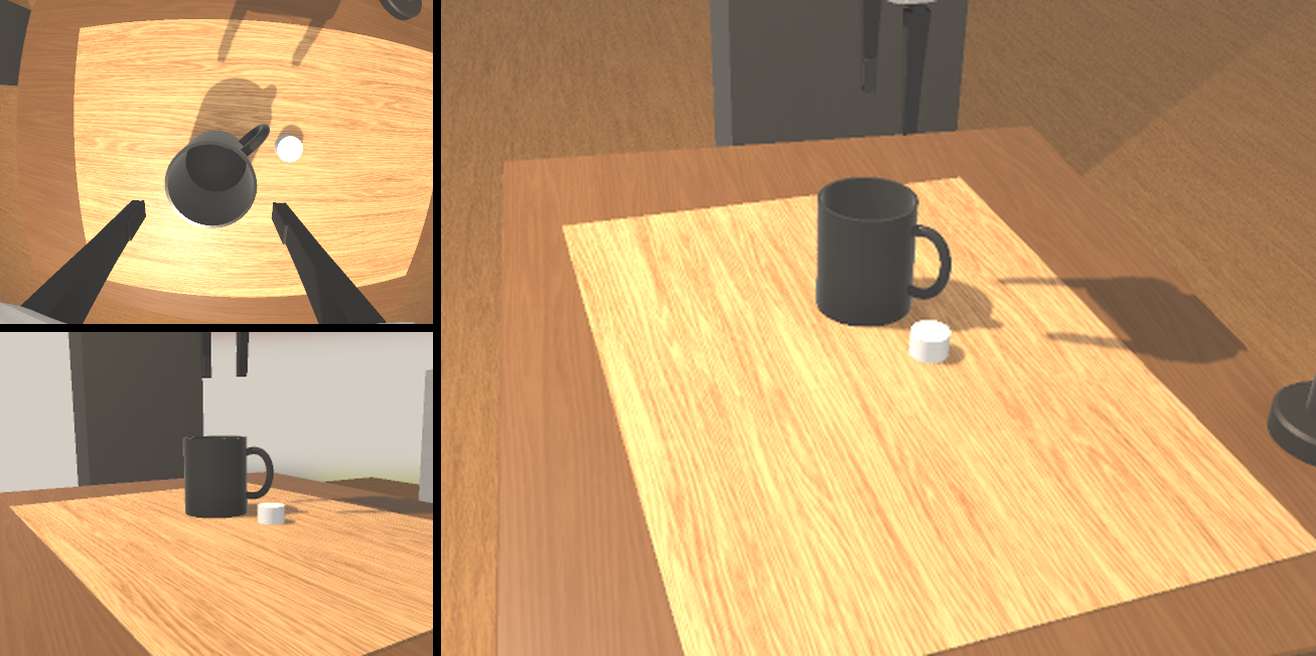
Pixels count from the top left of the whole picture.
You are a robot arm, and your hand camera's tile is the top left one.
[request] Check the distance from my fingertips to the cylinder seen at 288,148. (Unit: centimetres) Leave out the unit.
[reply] 18.1
